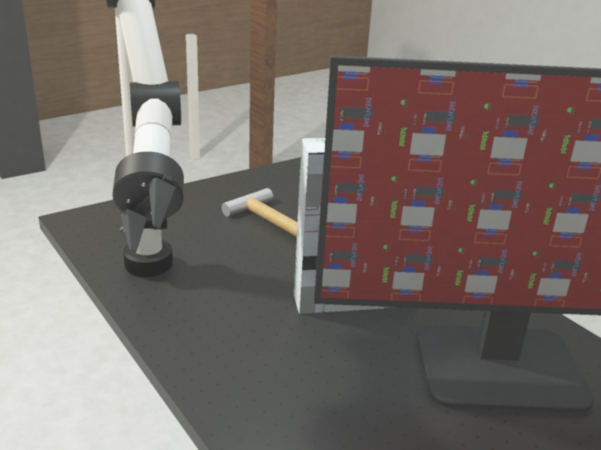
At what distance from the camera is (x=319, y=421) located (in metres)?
0.875

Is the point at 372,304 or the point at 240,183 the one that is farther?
the point at 240,183

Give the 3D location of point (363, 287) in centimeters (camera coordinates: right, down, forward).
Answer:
(8.3, 8.3, 91.4)

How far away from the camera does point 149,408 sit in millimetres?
1999

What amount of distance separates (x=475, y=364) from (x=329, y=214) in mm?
316

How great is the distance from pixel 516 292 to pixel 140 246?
1.949 ft

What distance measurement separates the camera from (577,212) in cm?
85.9

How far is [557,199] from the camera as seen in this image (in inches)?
33.49

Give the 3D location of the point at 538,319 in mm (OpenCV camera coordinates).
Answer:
(376, 149, 1093)

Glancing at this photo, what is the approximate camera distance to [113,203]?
4.508 feet

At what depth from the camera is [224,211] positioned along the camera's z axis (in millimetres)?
1349

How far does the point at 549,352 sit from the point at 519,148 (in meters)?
0.348

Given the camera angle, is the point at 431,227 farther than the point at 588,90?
Yes

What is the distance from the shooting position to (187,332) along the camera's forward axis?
102.1cm

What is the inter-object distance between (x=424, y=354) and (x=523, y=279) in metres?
0.181

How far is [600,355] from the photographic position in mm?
1020

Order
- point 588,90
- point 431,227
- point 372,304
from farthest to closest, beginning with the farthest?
1. point 372,304
2. point 431,227
3. point 588,90

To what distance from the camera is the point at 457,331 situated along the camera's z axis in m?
1.039

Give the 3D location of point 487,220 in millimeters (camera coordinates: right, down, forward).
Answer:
(233, -6, 865)

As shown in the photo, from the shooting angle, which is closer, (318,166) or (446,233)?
(446,233)

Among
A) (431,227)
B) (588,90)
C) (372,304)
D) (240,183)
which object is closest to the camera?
(588,90)

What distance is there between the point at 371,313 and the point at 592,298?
326 millimetres

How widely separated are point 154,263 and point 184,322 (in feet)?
0.456
